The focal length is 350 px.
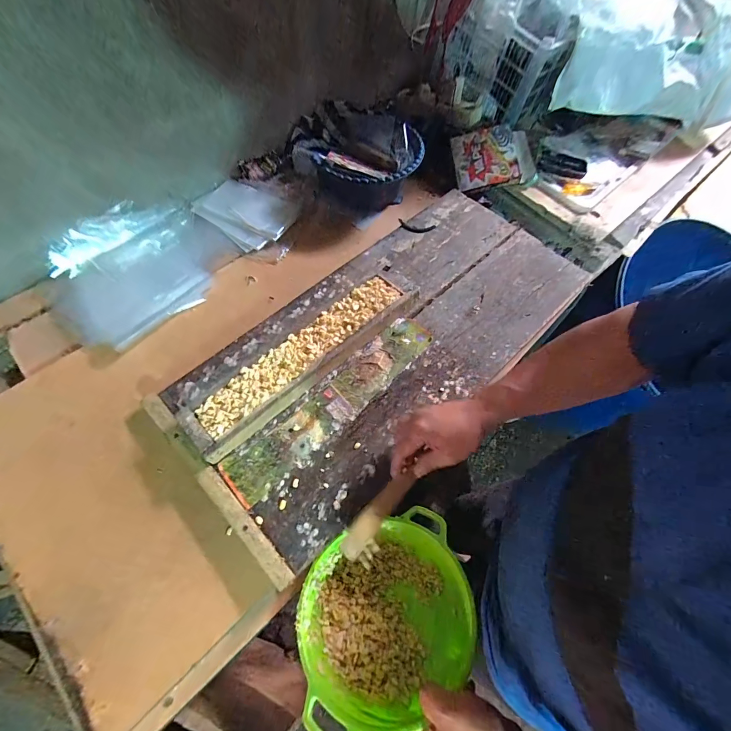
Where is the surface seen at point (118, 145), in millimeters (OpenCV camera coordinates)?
(-422, -375, 593)

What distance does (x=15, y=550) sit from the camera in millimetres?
460

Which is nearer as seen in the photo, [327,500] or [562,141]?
[327,500]

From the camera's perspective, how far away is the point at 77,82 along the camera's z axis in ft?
1.660

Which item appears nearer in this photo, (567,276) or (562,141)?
(567,276)

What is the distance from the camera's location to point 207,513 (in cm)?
49.7

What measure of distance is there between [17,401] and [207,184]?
534mm

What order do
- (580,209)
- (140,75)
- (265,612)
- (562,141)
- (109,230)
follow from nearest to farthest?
(265,612)
(140,75)
(109,230)
(580,209)
(562,141)

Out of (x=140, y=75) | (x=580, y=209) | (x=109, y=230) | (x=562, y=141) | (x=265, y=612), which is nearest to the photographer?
(x=265, y=612)

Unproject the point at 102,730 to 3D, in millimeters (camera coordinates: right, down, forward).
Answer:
(-292, 404, 384)

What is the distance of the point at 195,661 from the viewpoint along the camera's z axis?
1.382 feet

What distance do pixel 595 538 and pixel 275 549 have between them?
1.177 ft

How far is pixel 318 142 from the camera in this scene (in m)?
0.815

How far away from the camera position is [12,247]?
60.8 centimetres

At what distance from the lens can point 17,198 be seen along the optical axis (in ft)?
1.851

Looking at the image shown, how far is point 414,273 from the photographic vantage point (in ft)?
2.194

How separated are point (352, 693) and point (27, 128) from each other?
884mm

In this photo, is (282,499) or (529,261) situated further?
(529,261)

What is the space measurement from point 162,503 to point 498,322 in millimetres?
607

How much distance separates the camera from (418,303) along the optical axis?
0.631 meters

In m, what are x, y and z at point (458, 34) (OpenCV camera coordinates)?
(0.199, -0.703, 0.738)

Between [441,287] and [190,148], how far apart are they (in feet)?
1.827

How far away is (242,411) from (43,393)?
34.5 cm
